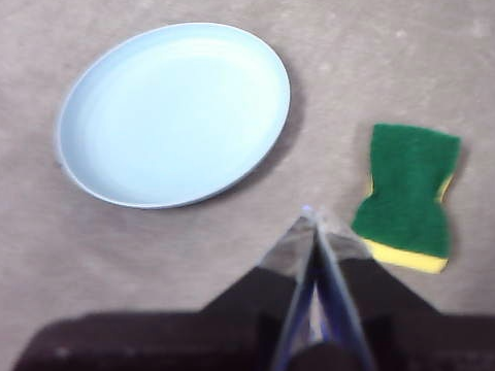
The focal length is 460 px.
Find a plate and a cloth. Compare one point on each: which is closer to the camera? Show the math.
Plate: at (173, 112), depth ≈ 41.9 cm
Cloth: at (408, 194), depth ≈ 32.7 cm
Depths: 32.7 < 41.9
Answer: cloth
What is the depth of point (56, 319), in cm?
33.1
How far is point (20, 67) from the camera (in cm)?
47.6
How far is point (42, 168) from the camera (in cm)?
40.5
